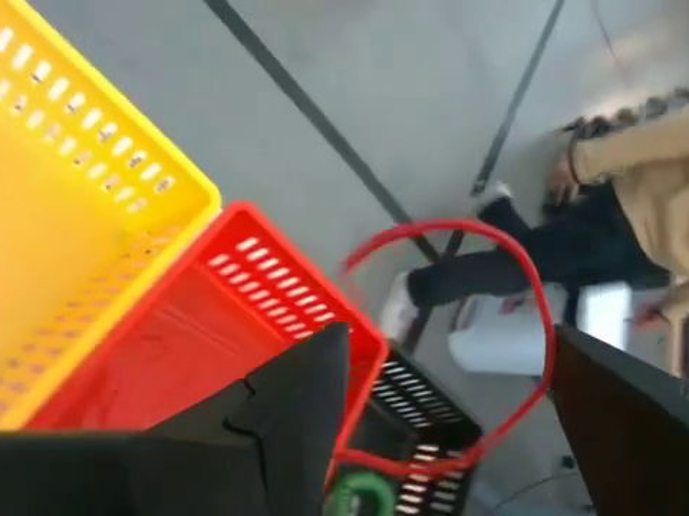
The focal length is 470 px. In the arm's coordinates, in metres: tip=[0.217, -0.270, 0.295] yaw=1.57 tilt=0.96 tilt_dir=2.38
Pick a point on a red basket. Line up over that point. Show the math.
Red basket: at (203, 337)
Where the gripper would land: (184, 366)
Error right in the picture ≈ 0.007 m
Error up in the picture ≈ 0.016 m
Picture right, in the arm's axes = (cos(yaw), sin(yaw)) = (cos(1.57), sin(1.57)) = (0.001, 1.000)
Picture up, in the arm's axes = (-sin(yaw), cos(yaw)) = (-1.000, 0.001)
Move = error right × picture right + error up × picture up = 0.007 × (0.001, 1.000) + 0.016 × (-1.000, 0.001) = (-0.016, 0.007) m
Target = tip + move = (0.217, -0.270) + (-0.016, 0.007) = (0.201, -0.263) m
Length of the move = √((-0.016)² + 0.007²) = 0.017 m
Lined up before moving (within 0.02 m)? 0.017 < 0.02, so yes
